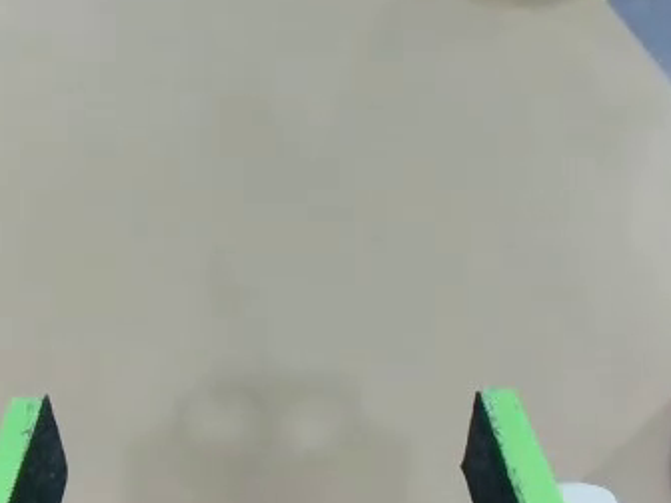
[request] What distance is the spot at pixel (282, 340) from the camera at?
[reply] Somewhere near 44.2 cm.
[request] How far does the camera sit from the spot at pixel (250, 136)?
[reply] The depth is 47.1 cm.
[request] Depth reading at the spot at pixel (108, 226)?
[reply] Maybe 44.7 cm.
